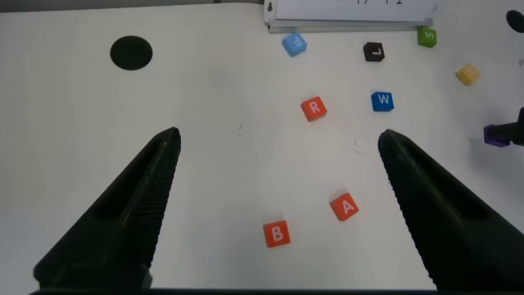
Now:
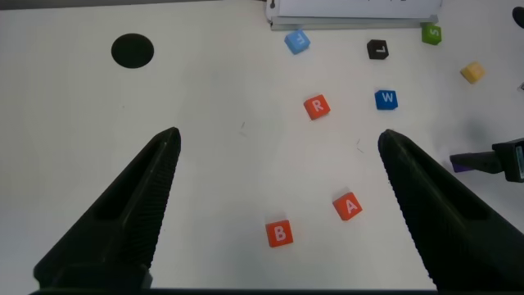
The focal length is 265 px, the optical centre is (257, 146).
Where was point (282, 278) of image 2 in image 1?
[280, 278]
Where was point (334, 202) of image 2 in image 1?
[331, 203]
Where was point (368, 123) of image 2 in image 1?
[365, 124]
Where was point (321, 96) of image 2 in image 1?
[318, 97]
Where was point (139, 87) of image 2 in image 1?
[138, 89]
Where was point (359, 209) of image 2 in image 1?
[356, 209]
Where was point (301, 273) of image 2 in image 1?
[299, 273]
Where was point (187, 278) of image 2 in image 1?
[185, 278]
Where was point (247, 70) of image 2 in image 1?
[245, 72]
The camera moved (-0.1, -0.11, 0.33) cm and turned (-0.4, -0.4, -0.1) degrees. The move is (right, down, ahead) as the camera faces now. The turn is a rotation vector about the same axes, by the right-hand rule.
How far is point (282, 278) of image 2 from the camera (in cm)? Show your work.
Same point in image 1: (280, 278)
Lens distortion: small
Corrected for the turn = (280, 278) rotated by (0.4, 0.4, 0.1) degrees = (282, 276)
Disparity in y = 276 - 278 = -2 px, too small to triangulate
Depth ≈ 34.4 cm
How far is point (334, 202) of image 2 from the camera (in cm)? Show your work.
Same point in image 1: (331, 203)
Lens distortion: small
Corrected for the turn = (331, 203) rotated by (0.4, 0.4, 0.1) degrees = (333, 201)
Disparity in x = 333 - 334 = -1 px, too small to triangulate
Depth ≈ 38.1 cm
